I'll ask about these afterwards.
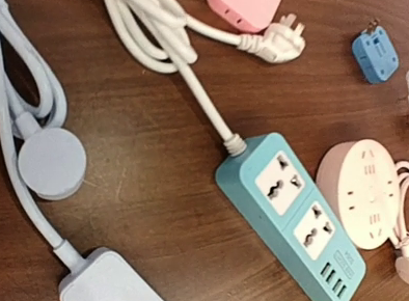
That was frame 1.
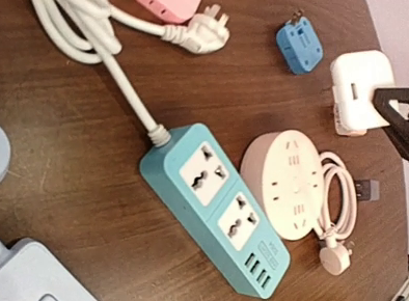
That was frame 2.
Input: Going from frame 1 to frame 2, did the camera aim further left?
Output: no
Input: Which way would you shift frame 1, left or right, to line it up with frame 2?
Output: left
